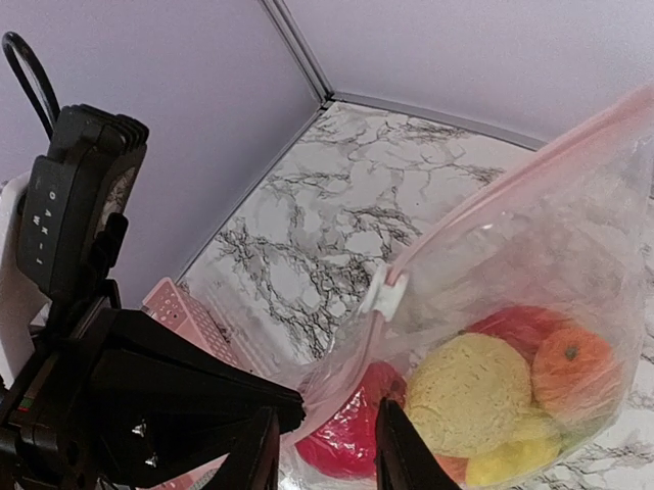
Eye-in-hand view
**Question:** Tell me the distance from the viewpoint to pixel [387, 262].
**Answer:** Around 0.446 meters

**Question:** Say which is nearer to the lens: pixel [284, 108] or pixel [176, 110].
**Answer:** Pixel [176, 110]

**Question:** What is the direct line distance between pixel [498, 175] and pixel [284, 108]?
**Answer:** Around 0.464 meters

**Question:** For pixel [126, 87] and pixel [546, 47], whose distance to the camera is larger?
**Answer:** Pixel [126, 87]

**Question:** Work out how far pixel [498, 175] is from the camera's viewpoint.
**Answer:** Around 0.438 meters

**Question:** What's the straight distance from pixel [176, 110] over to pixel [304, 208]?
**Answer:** Around 0.288 meters

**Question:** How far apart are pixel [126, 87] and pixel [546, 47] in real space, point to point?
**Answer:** Around 0.611 meters

